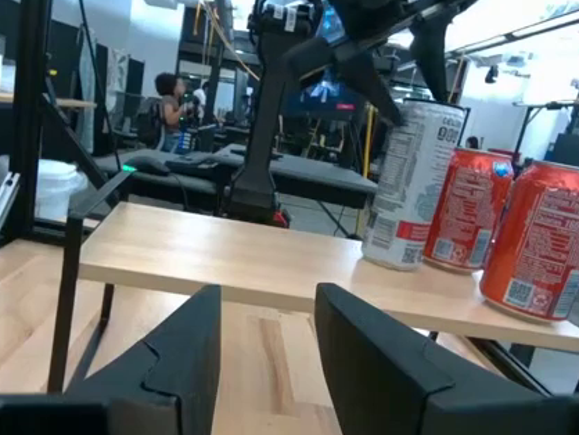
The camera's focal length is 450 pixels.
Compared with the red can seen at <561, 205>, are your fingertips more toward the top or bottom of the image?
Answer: Bottom
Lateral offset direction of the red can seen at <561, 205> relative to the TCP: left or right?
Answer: Right
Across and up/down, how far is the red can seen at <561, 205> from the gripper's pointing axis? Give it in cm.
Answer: Right by 23 centimeters, then down by 5 centimeters
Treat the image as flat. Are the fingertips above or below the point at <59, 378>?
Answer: Above
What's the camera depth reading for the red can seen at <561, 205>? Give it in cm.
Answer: 32 centimeters
